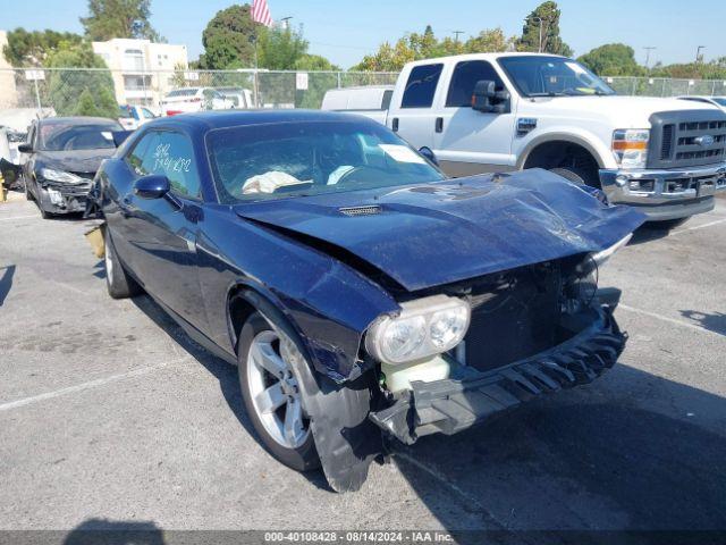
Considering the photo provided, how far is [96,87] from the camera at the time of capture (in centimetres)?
2231

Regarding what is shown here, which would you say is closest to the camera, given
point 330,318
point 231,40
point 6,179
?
point 330,318

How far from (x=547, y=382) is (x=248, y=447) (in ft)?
5.20

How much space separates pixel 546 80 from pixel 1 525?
7352 millimetres

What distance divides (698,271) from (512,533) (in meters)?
4.87

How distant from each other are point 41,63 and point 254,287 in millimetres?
72208

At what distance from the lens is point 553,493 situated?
2.84 meters

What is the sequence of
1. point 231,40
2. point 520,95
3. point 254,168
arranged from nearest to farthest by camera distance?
1. point 254,168
2. point 520,95
3. point 231,40

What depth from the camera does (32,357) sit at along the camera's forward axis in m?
4.58

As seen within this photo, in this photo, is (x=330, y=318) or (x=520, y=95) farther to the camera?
(x=520, y=95)

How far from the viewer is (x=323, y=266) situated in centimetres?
261

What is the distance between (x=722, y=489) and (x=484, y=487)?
1.09 m

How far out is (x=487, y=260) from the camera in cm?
258

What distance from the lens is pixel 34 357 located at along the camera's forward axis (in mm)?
4582

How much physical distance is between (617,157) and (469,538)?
204 inches

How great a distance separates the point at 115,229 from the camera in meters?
5.21

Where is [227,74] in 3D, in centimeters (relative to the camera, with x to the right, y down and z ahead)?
(-543, -793, 2472)

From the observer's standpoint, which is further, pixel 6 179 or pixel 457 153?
pixel 6 179

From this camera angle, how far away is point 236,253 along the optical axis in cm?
308

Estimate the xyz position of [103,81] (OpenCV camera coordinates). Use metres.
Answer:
(-9.47, -6.99, 22.55)

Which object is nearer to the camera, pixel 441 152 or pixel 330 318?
pixel 330 318

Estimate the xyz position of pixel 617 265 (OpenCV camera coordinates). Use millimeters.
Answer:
(2745, -79, 6648)

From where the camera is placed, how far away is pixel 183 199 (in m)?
3.80
